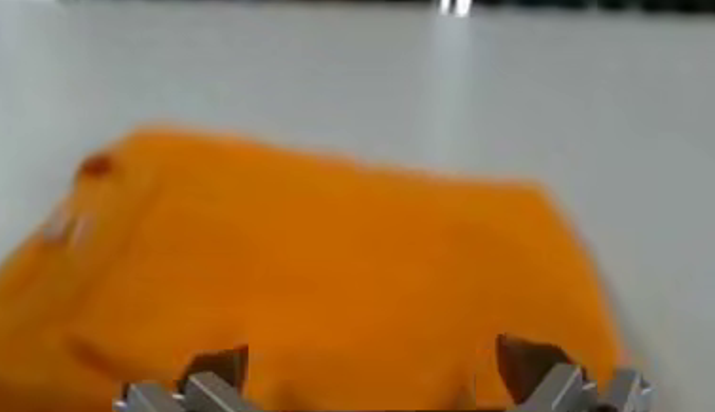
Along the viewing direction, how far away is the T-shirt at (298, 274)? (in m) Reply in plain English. The T-shirt at (298, 274) has a depth from the camera of 0.315 m.
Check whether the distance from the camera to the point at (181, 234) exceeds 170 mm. yes
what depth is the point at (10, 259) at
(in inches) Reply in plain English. The point at (10, 259) has a depth from the camera of 13.0 in.
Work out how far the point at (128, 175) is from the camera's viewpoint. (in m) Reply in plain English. The z-distance from the camera to the point at (128, 175) is 0.375 m.
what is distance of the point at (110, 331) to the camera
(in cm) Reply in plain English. From where the picture was taken, the point at (110, 331) is about 28.1 cm away.
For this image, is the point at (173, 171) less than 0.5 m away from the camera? yes
